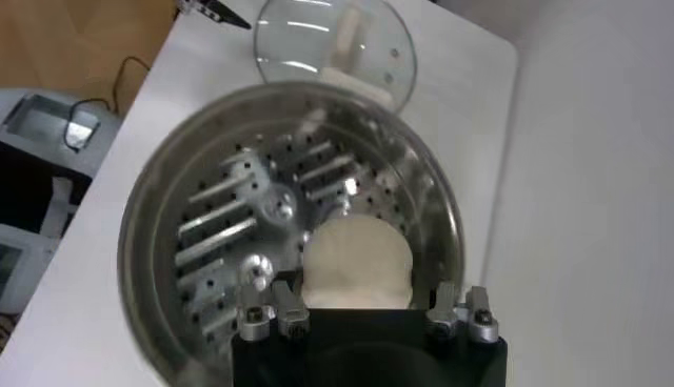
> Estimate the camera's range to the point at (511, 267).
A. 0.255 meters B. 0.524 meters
B
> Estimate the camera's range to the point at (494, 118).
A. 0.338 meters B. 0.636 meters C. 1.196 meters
B
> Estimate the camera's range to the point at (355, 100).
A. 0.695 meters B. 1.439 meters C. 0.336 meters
C
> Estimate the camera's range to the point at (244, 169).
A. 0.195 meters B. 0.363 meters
B
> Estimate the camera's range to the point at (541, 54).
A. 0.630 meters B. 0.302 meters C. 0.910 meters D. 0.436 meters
A
